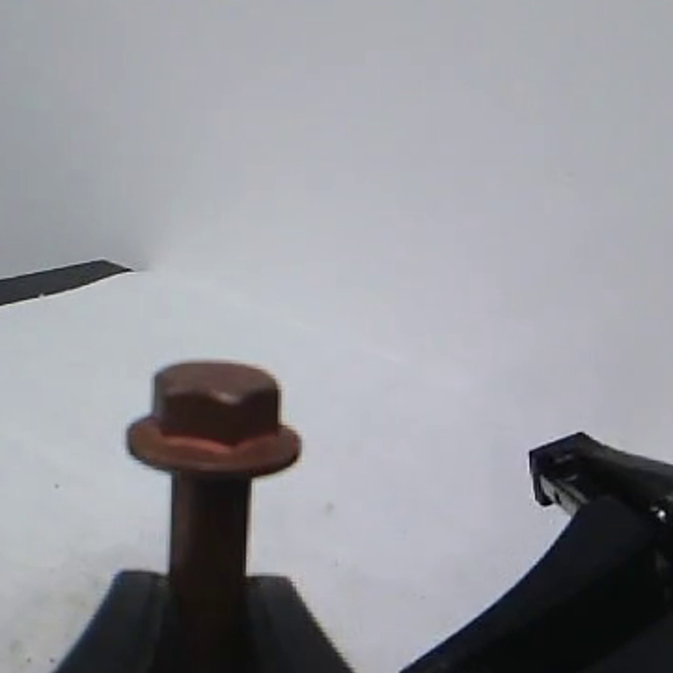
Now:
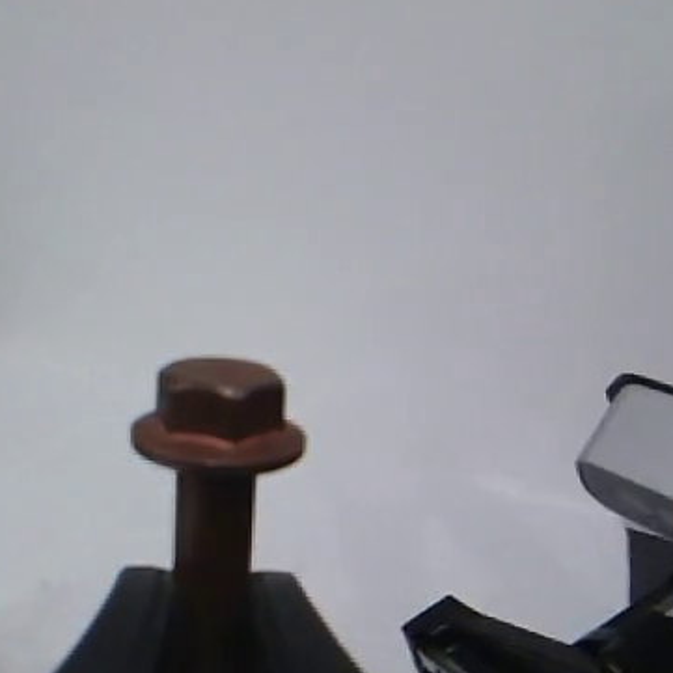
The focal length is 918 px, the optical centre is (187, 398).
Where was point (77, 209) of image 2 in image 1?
[256, 134]
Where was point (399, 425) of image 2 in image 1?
[570, 382]
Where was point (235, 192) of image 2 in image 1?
[424, 126]
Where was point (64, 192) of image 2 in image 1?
[245, 116]
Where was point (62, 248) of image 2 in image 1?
[236, 173]
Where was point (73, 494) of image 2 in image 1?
hidden
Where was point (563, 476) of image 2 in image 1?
out of view
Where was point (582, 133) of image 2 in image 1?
out of view
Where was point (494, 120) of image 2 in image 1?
out of view
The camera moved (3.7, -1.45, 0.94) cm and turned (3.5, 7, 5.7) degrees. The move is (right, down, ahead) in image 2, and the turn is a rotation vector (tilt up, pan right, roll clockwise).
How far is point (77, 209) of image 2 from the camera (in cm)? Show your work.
In image 1: (256, 134)
Lens distortion: small
With the camera's turn undone = (256, 134) rotated by (-3.5, -7, -5.7) degrees = (120, 194)
Parallax in x = 120 − 77 = 43 px
Pixels from centre = 120 − 187 = -67 px
Depth = (focal length × move right − pixels from centre × move ahead) / parallax = (918 × 3.7 − (-67) × 0.94) / 43 = (3396.6 − (-62.98)) / 43 = 3459.58 / 43 = 80.5 cm
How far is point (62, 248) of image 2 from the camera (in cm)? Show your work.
In image 1: (236, 173)
Lens distortion: small
With the camera's turn undone = (236, 173) rotated by (-3.5, -7, -5.7) degrees = (104, 233)
Parallax in x = 104 − 62 = 42 px
Pixels from centre = 104 − 187 = -83 px
Depth = (focal length × move right − pixels from centre × move ahead) / parallax = (918 × 3.7 − (-83) × 0.94) / 42 = (3396.6 − (-78.02)) / 42 = 3474.62 / 42 = 82.7 cm
